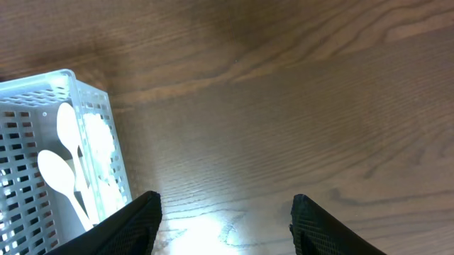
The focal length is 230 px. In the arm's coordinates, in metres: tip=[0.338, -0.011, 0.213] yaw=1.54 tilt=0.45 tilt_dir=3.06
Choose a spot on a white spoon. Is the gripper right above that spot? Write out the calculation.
White spoon: pixel (57, 173)
Going straight down, the gripper lands at: (221, 154)
Error right in the picture ≈ -0.213 m
Error up in the picture ≈ -0.027 m
Picture right, in the arm's axes = (cos(yaw), sin(yaw)) = (cos(1.54), sin(1.54)) = (0.031, 1.000)
Picture up, in the arm's axes = (-sin(yaw), cos(yaw)) = (-1.000, 0.031)
Move = error right × picture right + error up × picture up = -0.213 × (0.031, 1.000) + (-0.027) × (-1.000, 0.031) = (0.020, -0.214) m
New position = tip + move = (0.338, -0.011) + (0.020, -0.214) = (0.358, -0.225) m
Distance to move = √(0.020² + (-0.214)²) = 0.215 m
Lined up (within 0.02 m)? 0.215 ≥ 0.02, so no
